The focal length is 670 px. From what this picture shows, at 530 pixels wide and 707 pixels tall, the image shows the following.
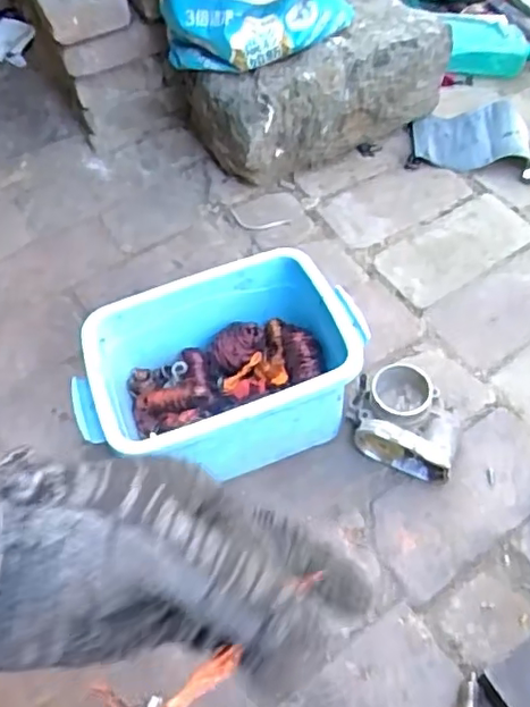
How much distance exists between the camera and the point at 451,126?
1036 mm

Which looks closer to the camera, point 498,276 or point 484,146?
point 498,276

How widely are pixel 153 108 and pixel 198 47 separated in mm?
230

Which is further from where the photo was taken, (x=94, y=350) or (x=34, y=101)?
(x=34, y=101)

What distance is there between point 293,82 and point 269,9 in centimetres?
9.4

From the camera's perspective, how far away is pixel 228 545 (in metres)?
0.237

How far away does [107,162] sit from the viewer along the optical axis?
1100 millimetres

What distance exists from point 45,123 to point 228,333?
2.010ft

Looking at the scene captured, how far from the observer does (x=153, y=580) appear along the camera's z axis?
8.78 inches

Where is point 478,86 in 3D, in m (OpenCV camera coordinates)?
(0.367, -0.459, 1.115)

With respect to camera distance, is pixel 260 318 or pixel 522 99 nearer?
pixel 260 318

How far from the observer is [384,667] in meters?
0.661

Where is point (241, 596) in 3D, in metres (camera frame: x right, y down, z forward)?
(-0.008, 0.080, 0.229)

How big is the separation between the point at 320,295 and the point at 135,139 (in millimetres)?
554

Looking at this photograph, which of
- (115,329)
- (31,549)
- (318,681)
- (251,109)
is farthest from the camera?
(251,109)

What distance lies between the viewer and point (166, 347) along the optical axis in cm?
79.0

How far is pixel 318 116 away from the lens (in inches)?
36.25

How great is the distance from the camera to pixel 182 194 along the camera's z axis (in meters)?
1.034

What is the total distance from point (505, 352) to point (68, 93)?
0.934 metres

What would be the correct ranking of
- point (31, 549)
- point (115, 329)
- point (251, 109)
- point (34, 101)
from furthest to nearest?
point (34, 101) → point (251, 109) → point (115, 329) → point (31, 549)

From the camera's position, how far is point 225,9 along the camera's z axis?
811 millimetres

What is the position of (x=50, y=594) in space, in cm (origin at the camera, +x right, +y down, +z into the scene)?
(-6.9, 7.7, 22.3)

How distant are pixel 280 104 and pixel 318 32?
0.116 metres
